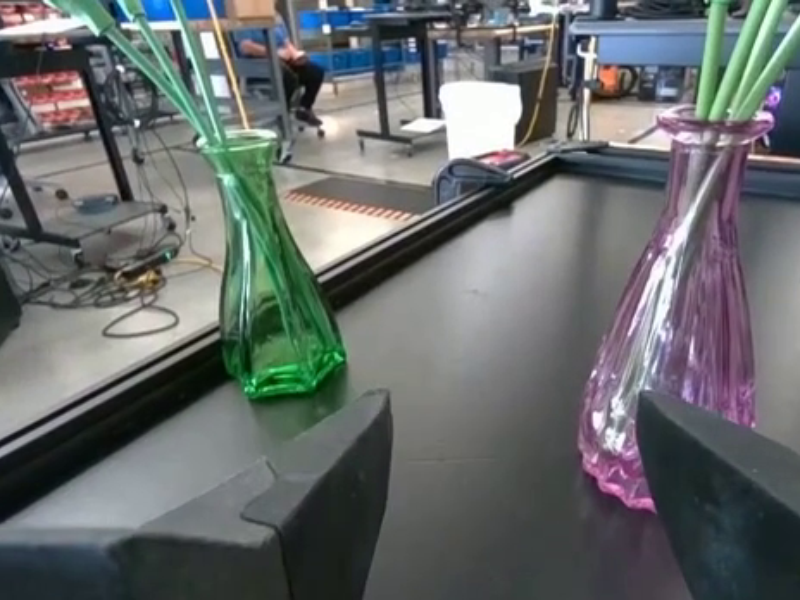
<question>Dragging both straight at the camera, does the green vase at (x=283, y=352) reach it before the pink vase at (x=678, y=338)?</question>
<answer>no</answer>
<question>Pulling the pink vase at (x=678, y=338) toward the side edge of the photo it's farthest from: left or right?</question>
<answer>left</answer>
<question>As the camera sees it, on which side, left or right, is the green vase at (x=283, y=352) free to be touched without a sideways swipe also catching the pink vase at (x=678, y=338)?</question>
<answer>left</answer>
